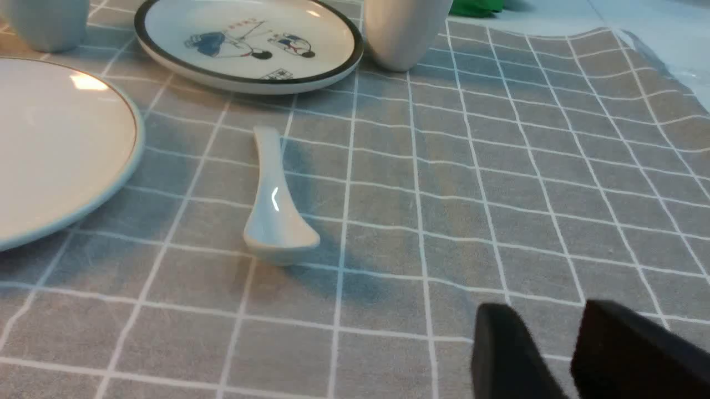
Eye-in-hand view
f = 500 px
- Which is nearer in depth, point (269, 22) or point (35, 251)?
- Point (35, 251).
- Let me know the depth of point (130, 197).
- 0.291 m.
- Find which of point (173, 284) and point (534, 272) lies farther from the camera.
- Point (534, 272).
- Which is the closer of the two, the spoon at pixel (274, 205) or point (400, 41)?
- The spoon at pixel (274, 205).
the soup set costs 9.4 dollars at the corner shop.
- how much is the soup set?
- 9.4 dollars
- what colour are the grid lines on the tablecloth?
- white
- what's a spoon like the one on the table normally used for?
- eating soup
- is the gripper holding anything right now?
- no, it doesn't look like it's holding anything.
